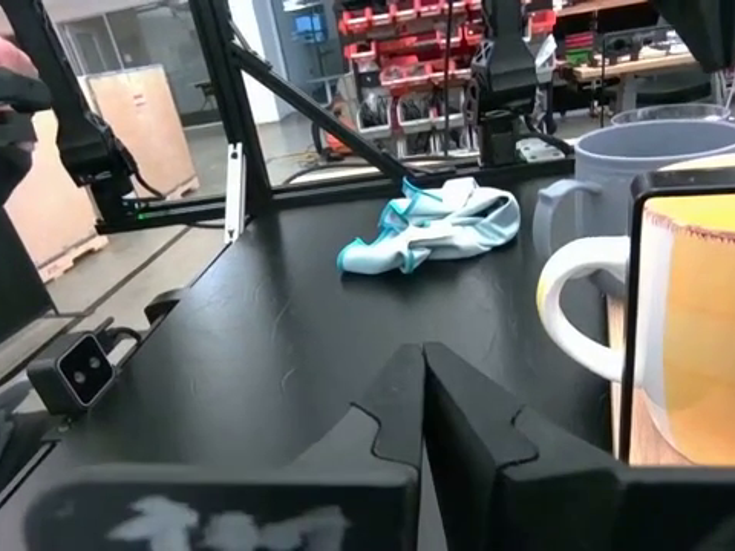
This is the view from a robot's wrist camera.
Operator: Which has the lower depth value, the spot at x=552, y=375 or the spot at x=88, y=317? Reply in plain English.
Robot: Of the spot at x=552, y=375 and the spot at x=88, y=317, nearest the camera position is the spot at x=552, y=375.
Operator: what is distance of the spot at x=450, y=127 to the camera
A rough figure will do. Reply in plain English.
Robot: The range from the camera to the spot at x=450, y=127 is 7 ft.
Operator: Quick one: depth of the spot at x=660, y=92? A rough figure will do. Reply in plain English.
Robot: The spot at x=660, y=92 appears at a camera distance of 8 ft.
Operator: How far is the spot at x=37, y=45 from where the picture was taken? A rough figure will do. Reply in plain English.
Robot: The scene depth at the spot at x=37, y=45 is 2 ft.
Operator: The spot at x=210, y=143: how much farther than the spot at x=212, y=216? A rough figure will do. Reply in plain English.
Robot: Seen from the camera, the spot at x=210, y=143 lies further off than the spot at x=212, y=216 by about 11 ft.
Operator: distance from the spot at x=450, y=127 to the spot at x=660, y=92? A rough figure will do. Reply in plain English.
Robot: The distance of the spot at x=450, y=127 from the spot at x=660, y=92 is about 4 ft.
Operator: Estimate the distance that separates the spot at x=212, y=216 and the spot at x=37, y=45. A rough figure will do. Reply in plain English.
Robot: The straight-line distance between the spot at x=212, y=216 and the spot at x=37, y=45 is 1 ft.
